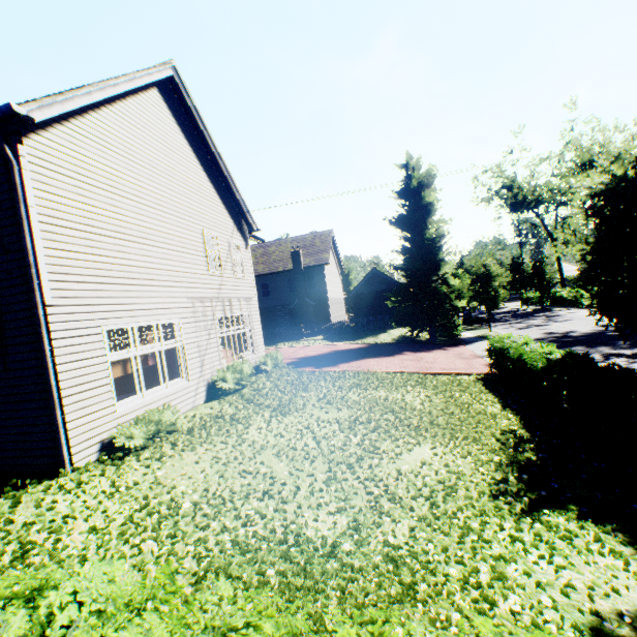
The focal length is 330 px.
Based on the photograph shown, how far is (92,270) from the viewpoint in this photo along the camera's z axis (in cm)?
758

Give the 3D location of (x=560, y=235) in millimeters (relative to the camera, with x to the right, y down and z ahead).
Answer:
(7503, -2562, 10268)

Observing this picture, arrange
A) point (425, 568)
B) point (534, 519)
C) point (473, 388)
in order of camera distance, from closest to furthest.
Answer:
point (425, 568)
point (534, 519)
point (473, 388)

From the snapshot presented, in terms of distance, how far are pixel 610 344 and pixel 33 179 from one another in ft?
79.6

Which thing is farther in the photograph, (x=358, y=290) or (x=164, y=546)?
(x=358, y=290)

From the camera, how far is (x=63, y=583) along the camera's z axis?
13.5 ft

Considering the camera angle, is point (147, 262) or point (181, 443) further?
point (147, 262)

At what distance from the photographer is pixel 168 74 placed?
10.8 meters

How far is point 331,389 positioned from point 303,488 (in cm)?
657

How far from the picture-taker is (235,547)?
4.65m

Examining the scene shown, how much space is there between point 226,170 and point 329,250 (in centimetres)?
2150

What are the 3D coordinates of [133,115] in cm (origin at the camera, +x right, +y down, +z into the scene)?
(-530, -582, 958)

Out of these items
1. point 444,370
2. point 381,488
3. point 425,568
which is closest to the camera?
point 425,568

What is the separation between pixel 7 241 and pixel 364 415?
929 centimetres

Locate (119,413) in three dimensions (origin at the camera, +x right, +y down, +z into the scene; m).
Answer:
(-4.68, 2.24, 7.76)

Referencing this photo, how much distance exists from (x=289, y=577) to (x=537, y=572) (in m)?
3.13

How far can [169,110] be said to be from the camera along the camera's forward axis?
1129 centimetres

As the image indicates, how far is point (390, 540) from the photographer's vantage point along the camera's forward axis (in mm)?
4722

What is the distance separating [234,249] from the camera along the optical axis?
49.9 feet

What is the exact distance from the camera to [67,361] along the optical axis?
22.1ft

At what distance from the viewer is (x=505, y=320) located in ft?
118

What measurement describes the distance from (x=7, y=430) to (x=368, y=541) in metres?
7.62

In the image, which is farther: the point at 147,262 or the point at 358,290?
the point at 358,290
